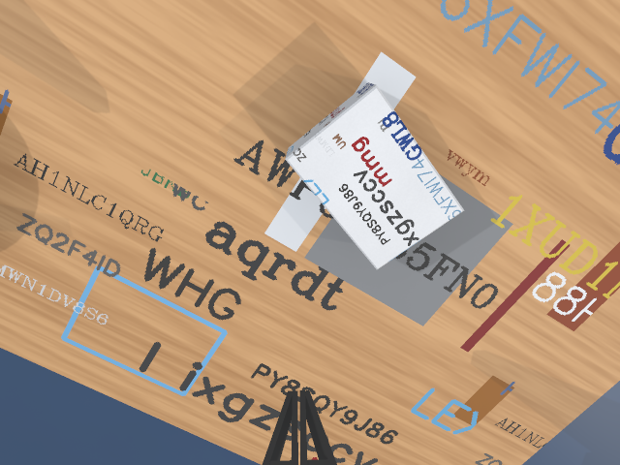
Input: To center the gripper's aim on the box located at (373,176), which vertical direction in the camera picture?
Options: up | down
Output: up
Input: Gripper-to-pixel (416,0) alignment offset, please.
Options: left: 5 cm, then up: 12 cm | right: 5 cm, then down: 12 cm | right: 5 cm, then up: 12 cm | left: 5 cm, then down: 12 cm
Output: right: 5 cm, then up: 12 cm
Input: How far is the box located at (373,176) displaced sideways from the gripper fingers?
Options: left: 3 cm | right: 3 cm
Output: right: 3 cm
Input: How far in front of the end effector tip, along its axis, is the box located at (373,176)?
Options: 4 cm | 10 cm | 3 cm | 7 cm
Output: 7 cm
Input: Before grasping pixel (449,362), does the gripper need to go left?
Options: Yes | No
Output: No
